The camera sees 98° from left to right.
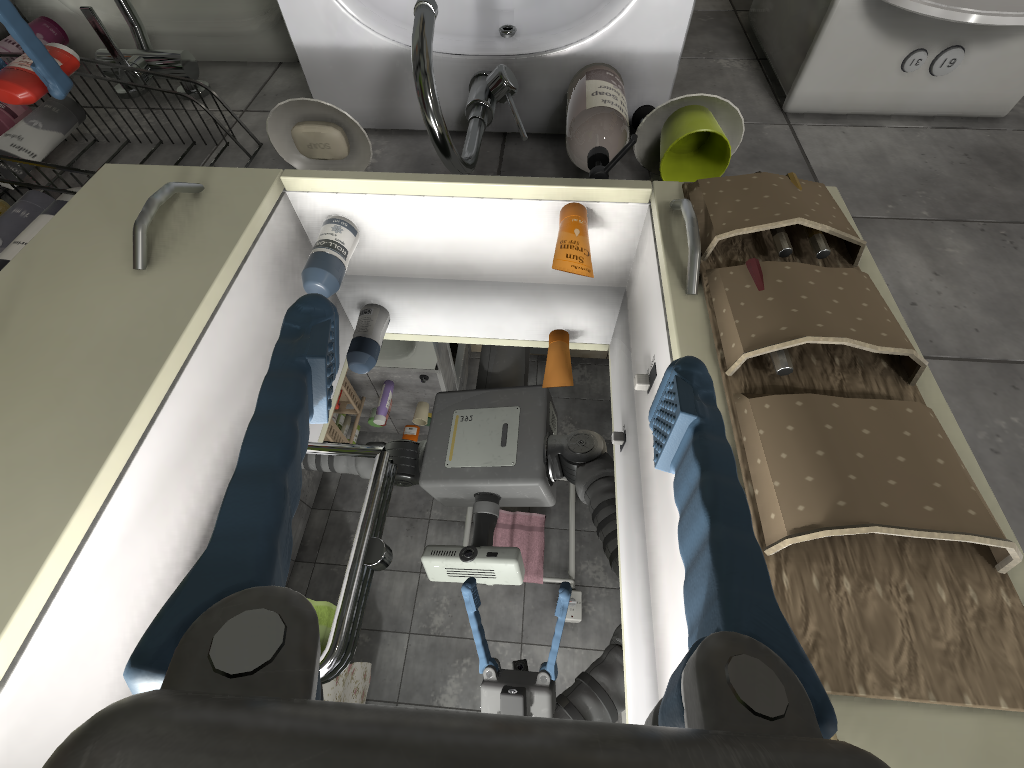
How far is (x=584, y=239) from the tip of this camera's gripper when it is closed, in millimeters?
317

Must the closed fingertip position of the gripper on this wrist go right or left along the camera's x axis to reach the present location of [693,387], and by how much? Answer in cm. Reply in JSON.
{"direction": "right", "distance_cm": 6.8}

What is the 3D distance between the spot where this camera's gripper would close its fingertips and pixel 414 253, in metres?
0.418

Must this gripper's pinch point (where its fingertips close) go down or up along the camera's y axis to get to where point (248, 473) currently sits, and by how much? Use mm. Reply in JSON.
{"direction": "down", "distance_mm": 27}

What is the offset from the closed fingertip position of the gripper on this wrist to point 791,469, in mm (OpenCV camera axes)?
(169, 60, 88)

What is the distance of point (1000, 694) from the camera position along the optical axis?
8.71 inches

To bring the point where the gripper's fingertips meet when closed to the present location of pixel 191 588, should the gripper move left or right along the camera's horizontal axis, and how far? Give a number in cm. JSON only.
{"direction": "left", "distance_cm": 4.7}

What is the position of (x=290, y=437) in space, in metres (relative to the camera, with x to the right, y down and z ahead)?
(-0.051, 0.012, 0.103)

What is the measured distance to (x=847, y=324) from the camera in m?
0.312

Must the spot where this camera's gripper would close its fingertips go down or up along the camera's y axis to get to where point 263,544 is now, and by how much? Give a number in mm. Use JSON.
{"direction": "down", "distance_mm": 37}

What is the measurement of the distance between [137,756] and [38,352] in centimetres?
46.3

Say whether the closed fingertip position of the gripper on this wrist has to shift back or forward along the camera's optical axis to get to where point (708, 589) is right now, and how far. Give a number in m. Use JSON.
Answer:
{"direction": "back", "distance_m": 0.081}

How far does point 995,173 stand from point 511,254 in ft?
2.618

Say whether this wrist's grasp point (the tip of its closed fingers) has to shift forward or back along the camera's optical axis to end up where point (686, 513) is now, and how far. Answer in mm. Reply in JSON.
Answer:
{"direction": "back", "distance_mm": 54}

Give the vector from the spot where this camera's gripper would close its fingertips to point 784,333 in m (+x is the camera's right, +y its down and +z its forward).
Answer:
(0.192, -0.026, 0.133)

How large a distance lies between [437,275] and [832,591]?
1.638ft

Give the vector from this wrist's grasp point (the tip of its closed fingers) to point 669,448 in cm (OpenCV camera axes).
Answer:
(5.6, 3.1, -2.6)

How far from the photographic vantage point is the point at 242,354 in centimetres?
43.1

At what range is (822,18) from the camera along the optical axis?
70.7 centimetres

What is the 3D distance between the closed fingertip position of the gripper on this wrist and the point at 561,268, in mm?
283
